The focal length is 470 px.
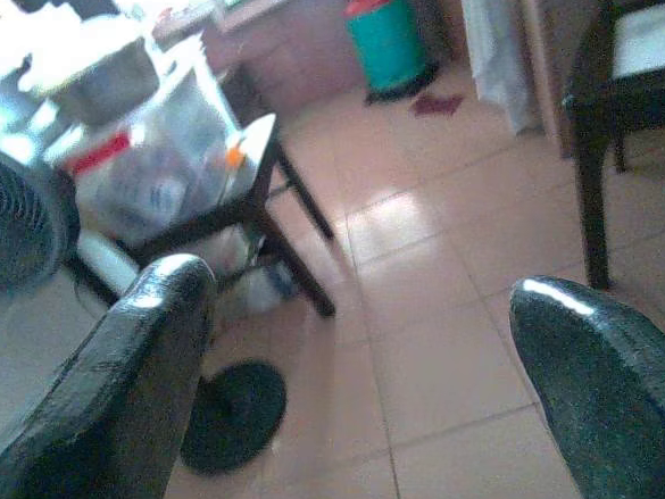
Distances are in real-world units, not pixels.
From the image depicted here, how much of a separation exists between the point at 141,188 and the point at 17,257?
0.318 m

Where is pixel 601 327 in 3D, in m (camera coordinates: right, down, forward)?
(0.043, 0.013, 0.072)

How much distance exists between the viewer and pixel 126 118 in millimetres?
878

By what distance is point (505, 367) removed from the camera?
2.919 ft

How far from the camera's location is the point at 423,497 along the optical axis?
796 mm

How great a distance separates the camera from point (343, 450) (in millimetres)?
906

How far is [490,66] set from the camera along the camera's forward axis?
4.190 feet

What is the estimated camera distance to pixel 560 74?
1.082 meters

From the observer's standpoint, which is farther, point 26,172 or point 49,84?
point 49,84

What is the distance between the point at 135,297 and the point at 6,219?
676 millimetres

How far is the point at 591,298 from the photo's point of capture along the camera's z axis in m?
0.080

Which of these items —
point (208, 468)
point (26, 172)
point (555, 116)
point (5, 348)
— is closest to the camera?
point (26, 172)

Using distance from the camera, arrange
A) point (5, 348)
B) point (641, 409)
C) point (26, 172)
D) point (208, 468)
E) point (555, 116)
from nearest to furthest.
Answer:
1. point (641, 409)
2. point (26, 172)
3. point (5, 348)
4. point (208, 468)
5. point (555, 116)

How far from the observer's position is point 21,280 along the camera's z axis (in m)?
0.656

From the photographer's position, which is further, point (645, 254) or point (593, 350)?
point (645, 254)

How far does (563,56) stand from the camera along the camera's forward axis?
3.447 ft

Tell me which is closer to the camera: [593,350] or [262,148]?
[593,350]

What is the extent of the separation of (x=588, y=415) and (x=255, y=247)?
4.059 feet

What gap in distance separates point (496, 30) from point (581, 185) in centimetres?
62.3

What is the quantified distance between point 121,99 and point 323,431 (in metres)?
0.780

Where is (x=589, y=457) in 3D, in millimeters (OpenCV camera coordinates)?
(43, 35, 75)

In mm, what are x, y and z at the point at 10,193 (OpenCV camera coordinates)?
(-423, -73, 607)

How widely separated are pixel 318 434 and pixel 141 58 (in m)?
0.839
